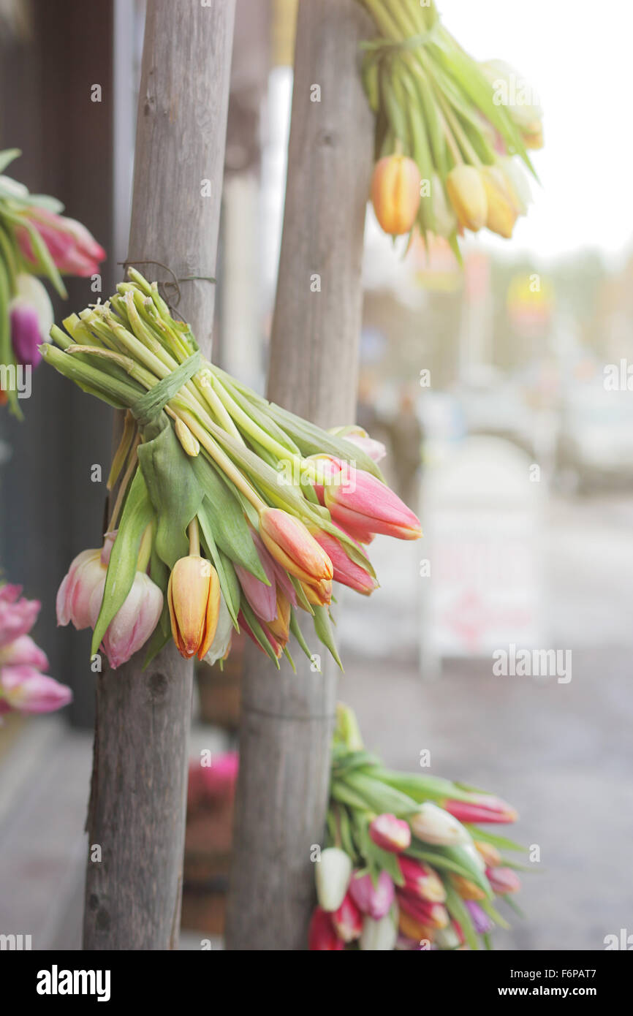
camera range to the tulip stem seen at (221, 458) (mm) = 718
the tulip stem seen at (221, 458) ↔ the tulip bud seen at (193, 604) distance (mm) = 81
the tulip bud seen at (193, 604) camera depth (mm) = 696
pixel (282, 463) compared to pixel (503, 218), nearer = pixel (282, 463)
